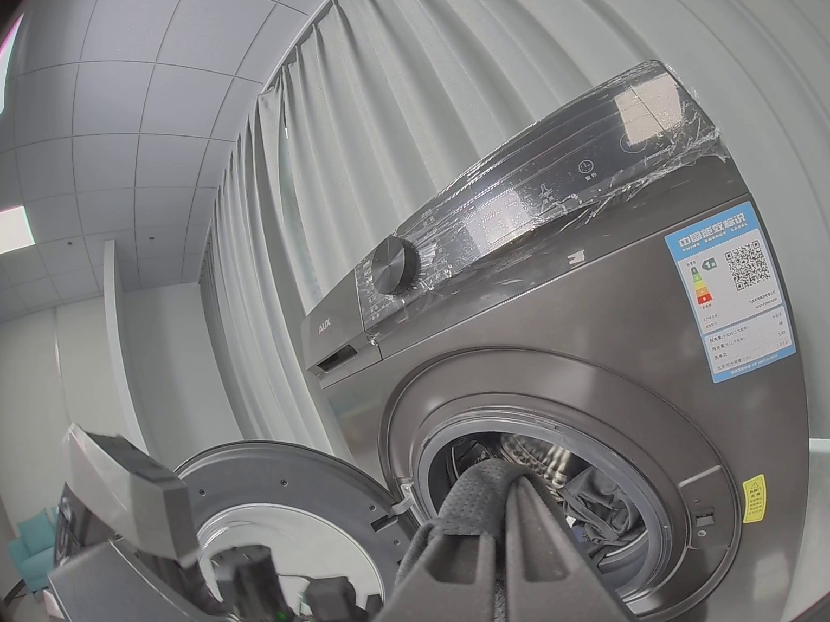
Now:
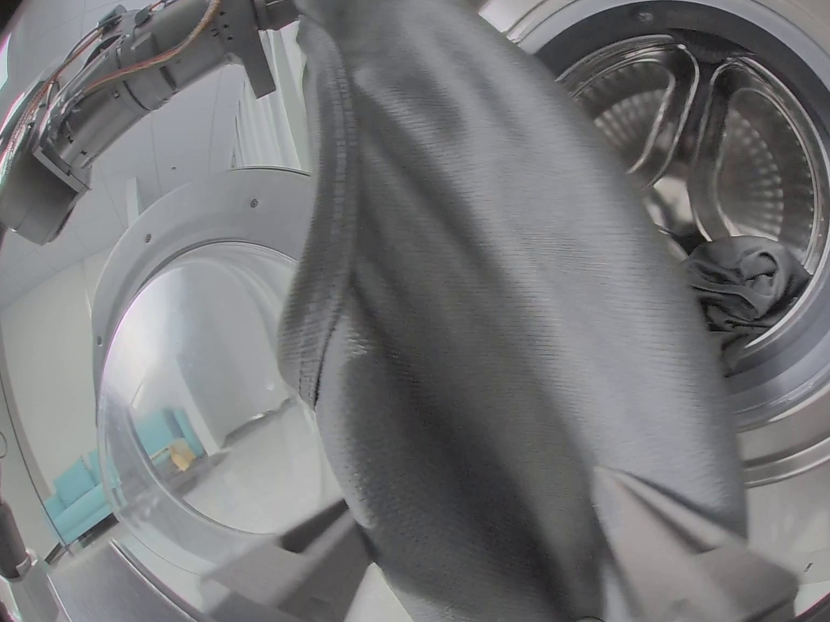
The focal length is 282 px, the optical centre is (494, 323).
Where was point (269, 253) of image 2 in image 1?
[301, 512]
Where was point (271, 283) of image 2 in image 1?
[306, 529]
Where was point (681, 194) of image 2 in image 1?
hidden
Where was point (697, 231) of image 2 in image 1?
hidden
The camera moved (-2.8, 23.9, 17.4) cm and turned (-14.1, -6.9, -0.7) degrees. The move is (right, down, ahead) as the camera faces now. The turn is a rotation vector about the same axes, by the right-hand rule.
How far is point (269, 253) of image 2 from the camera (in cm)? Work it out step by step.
In image 1: (301, 512)
Lens distortion: too large to triangulate
Depth by eye ≈ 20.7 cm
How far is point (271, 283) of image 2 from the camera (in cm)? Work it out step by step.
In image 1: (306, 529)
Lens distortion: too large to triangulate
Depth by eye ≈ 21.0 cm
